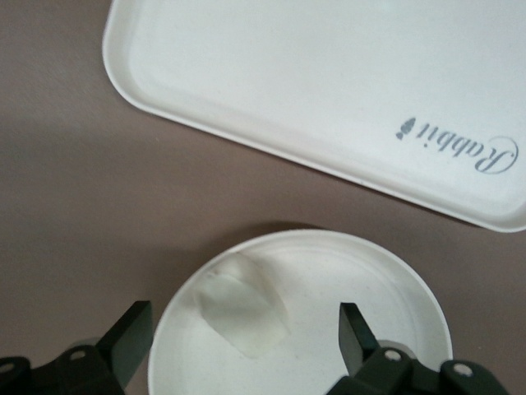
* **axial distance tip to the tray @ column 329, row 90:** 5.1 cm
* **left or right from the jaws to the plate @ column 377, row 296:** Right
* **the tray @ column 329, row 90 horizontal side vs hand:** Right
* **the pale bun @ column 246, row 311 distance (gripper tips):** 3.7 cm
* **Up/down to aim the gripper at the tray @ column 329, row 90 (camera frame):** Up
* **tool tip to the plate @ column 377, row 296 along axis:** 5.7 cm
